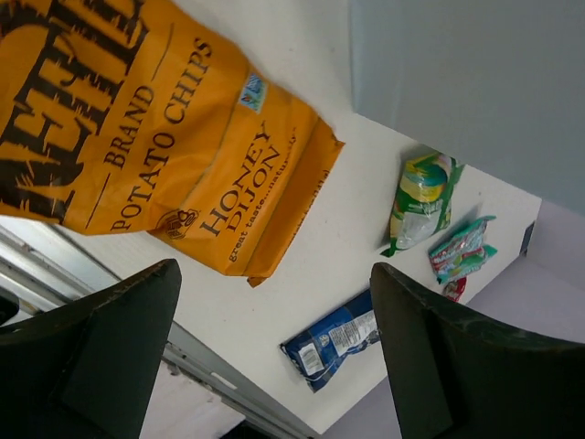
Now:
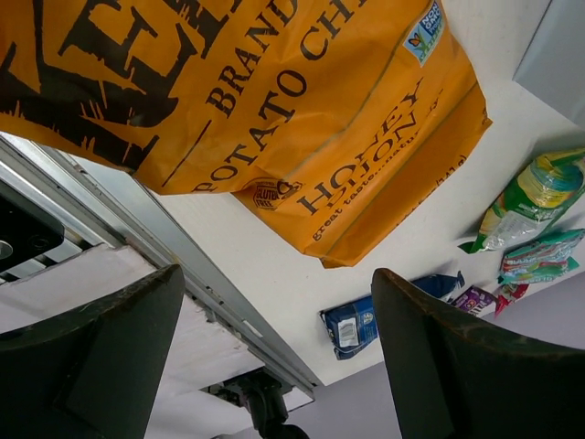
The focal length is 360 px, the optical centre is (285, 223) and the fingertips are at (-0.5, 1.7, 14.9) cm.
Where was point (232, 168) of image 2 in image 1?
[136, 206]
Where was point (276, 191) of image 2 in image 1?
[179, 220]
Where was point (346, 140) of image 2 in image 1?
[217, 171]
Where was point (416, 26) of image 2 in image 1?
[244, 90]
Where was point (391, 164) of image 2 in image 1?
[276, 188]
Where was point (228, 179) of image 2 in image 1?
[136, 216]
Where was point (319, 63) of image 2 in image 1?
[181, 124]
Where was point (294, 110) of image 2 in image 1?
[168, 156]
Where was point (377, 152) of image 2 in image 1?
[254, 179]
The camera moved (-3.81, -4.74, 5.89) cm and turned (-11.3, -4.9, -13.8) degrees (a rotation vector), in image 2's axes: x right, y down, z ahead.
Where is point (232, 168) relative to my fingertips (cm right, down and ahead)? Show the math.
Same point in image 1: (136, 206)
Lens distortion: small
Without the rotation = (136, 206) rotated by (11.3, 4.9, 13.8) degrees = (183, 103)
Shift in y = 103 - 168 = -65 px
Pixels from centre = 103 - 223 = -120 px
Depth = (focal length * move down - pixels from centre * move ahead) / shift = (360 * (-4.74) - (-120) * 5.89) / (-65) = (-1706.4 - (-706.8)) / (-65) = -999.6 / (-65) = 15.4 cm
Right of the camera = (x - centre x) * depth / focal length = (232 - 285) * 15.4 / 360 = -2.3 cm
Down from the camera = (y - centre y) * depth / focal length = (168 - 223) * 15.4 / 360 = -2.4 cm
From the fingertips = (right, down, depth) - fingertips = (-2.3, -2.4, 15.4) - (-0.5, 1.7, 14.9) = (-1.8, -4.1, 0.5) cm
If I closed now, would that point be between the fingertips? no
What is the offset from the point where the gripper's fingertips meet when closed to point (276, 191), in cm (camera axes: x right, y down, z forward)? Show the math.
Same point in image 1: (179, 220)
Lens distortion: small
Without the rotation = (179, 220) rotated by (11.3, 4.9, 13.8) degrees = (221, 127)
Shift in y = 127 - 191 = -64 px
Pixels from centre = 127 - 223 = -96 px
Depth = (focal length * move down - pixels from centre * move ahead) / shift = (360 * (-4.74) - (-96) * 5.89) / (-64) = (-1706.4 - (-565.44)) / (-64) = -1140.96 / (-64) = 17.8 cm
Right of the camera = (x - centre x) * depth / focal length = (276 - 285) * 17.8 / 360 = -0.4 cm
Down from the camera = (y - centre y) * depth / focal length = (191 - 223) * 17.8 / 360 = -1.6 cm
From the fingertips = (right, down, depth) - fingertips = (-0.4, -1.6, 17.8) - (-0.5, 1.7, 14.9) = (0.1, -3.3, 2.9) cm
If I closed now, would that point be between the fingertips? no
